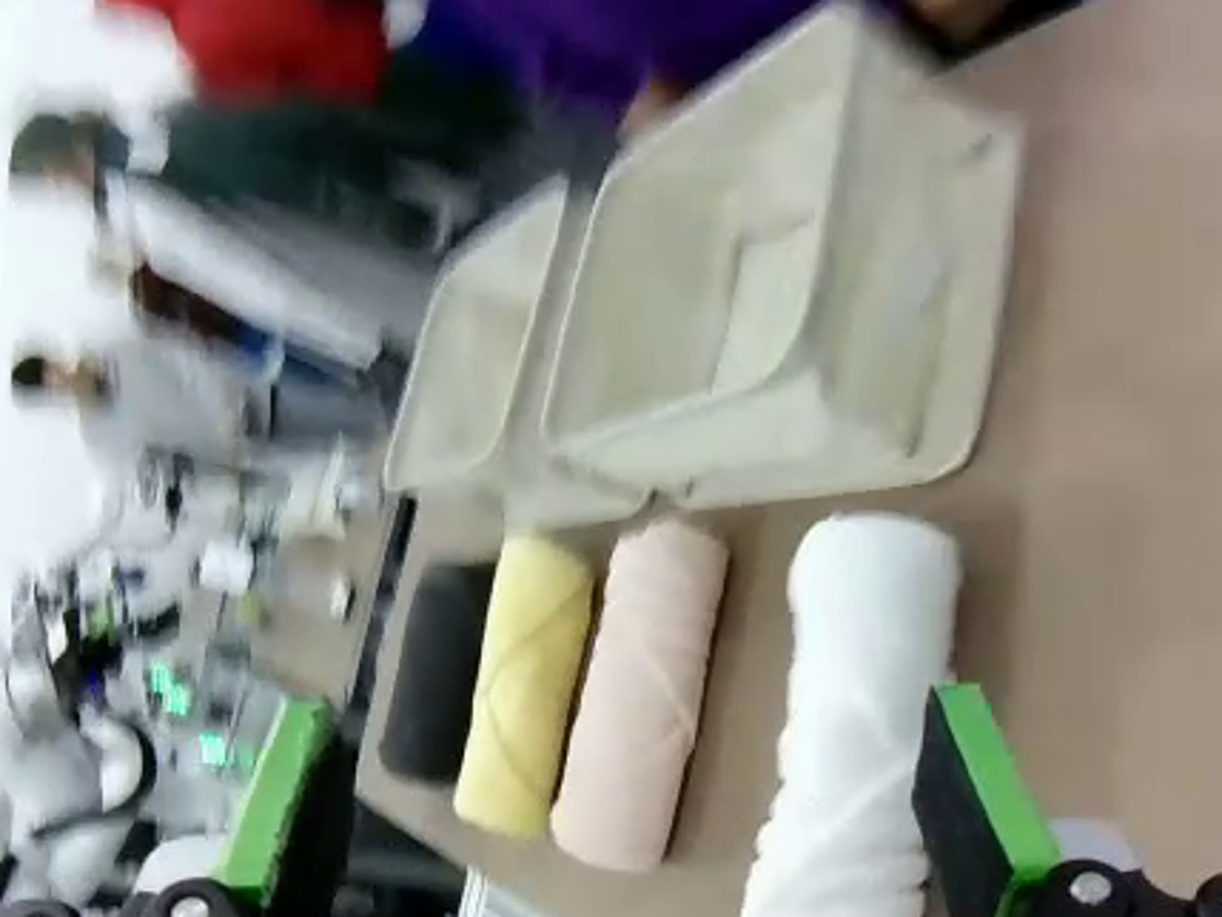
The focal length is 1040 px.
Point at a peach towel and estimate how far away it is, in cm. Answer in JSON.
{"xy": [642, 687], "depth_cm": 61.6}
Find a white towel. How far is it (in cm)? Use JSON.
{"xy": [867, 716], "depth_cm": 43.4}
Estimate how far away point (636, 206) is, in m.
0.741
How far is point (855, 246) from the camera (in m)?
0.472
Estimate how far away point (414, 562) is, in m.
1.215
